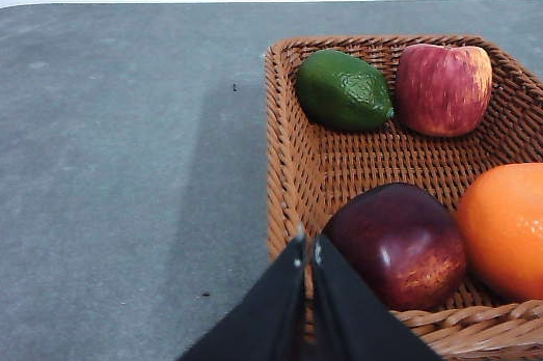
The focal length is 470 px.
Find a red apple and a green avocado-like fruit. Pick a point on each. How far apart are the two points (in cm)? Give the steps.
Red apple: pixel (443, 81), depth ≈ 33.3 cm
Green avocado-like fruit: pixel (343, 93), depth ≈ 34.9 cm
Gap in the image plane ≈ 7.0 cm
Depth gap = 34.9 − 33.3 = 1.6 cm
Distance = √(gap in the image plane² + depth gap²) = √(7.0² + 1.6²) = 7.2 cm
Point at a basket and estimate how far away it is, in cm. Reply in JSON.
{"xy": [319, 166], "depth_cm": 33.7}
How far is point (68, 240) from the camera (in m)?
0.290
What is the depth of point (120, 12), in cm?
65.8
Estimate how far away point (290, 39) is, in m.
0.404
